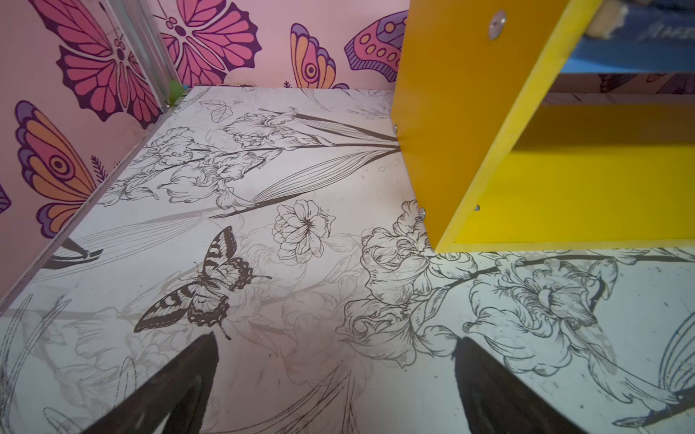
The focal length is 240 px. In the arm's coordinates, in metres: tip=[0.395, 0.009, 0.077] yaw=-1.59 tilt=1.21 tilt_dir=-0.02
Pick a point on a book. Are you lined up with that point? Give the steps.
Book: at (623, 20)
Spot straight below the gripper: (332, 388)
Error right in the picture ≈ 0.095 m
Error up in the picture ≈ 0.068 m
Picture right, in the arm's axes = (cos(yaw), sin(yaw)) = (cos(-1.59), sin(-1.59)) = (-0.019, -1.000)
Picture up, in the arm's axes = (-sin(yaw), cos(yaw)) = (1.000, -0.019)
Move = error right × picture right + error up × picture up = 0.095 × (-0.019, -1.000) + 0.068 × (1.000, -0.019) = (0.066, -0.096) m
Target = tip + move = (0.395, 0.009) + (0.066, -0.096) = (0.461, -0.087) m
Distance to move = √(0.066² + (-0.096)²) = 0.116 m
Lined up (within 0.02 m)? 0.116 ≥ 0.02, so no
